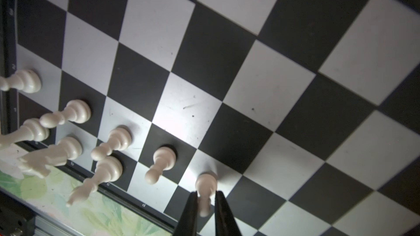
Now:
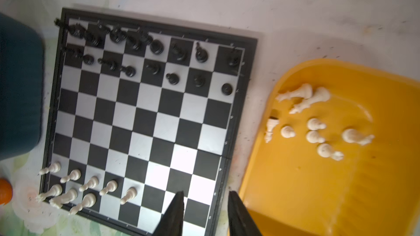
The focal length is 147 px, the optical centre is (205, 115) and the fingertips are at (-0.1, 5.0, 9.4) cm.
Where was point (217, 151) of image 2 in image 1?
out of view
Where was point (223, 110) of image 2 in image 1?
out of view
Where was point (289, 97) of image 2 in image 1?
out of view
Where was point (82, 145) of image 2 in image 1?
[96, 44]
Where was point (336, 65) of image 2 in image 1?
out of view
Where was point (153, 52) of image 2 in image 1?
out of view
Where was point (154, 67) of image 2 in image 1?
out of view
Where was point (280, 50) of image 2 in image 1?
out of view
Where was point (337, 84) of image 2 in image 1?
out of view
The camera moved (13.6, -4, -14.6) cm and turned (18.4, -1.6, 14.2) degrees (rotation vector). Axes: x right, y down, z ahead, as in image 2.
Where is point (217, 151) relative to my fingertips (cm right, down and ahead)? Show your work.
In image 1: out of view, so can't triangulate
Estimated depth ≈ 21.2 cm
Right of the camera ≈ 1.7 cm
Down from the camera ≈ 4.9 cm
From the fingertips = (right, down, depth) − fingertips = (1.7, 4.9, 21.2) − (-0.1, 5.0, 9.4) = (1.8, -0.1, 11.8) cm
Between the fingers? no
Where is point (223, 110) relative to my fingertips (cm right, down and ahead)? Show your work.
In image 1: out of view, so can't triangulate
Estimated depth ≈ 20.8 cm
Right of the camera = (x − centre x) × depth / focal length = (223 − 205) × 20.8 / 147 = 2.5 cm
Down from the camera = (y − centre y) × depth / focal length = (110 − 115) × 20.8 / 147 = -0.7 cm
From the fingertips = (right, down, depth) − fingertips = (2.5, -0.7, 20.8) − (-0.1, 5.0, 9.4) = (2.6, -5.7, 11.4) cm
Between the fingers? no
